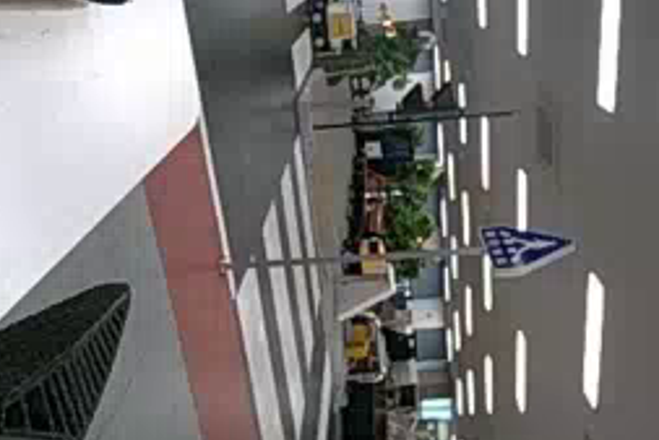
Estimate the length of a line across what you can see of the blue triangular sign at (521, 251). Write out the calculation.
Physical size ≈ 45.1 cm
Endpoints: (488, 251), (571, 251)
Size in the image = 571 − 488 = 83 px
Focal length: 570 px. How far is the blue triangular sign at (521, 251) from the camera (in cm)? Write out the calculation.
Distance from the camera = focal length × physical size / size in the image = 570 × 45.1 / 83 = 309.7 cm
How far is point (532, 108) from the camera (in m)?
6.390
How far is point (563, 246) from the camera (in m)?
3.118
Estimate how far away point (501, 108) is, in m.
7.918
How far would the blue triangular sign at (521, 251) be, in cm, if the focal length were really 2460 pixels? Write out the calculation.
Distance from the camera = focal length × physical size / size in the image = 2460 × 45.1 / 83 = 1336.7 cm
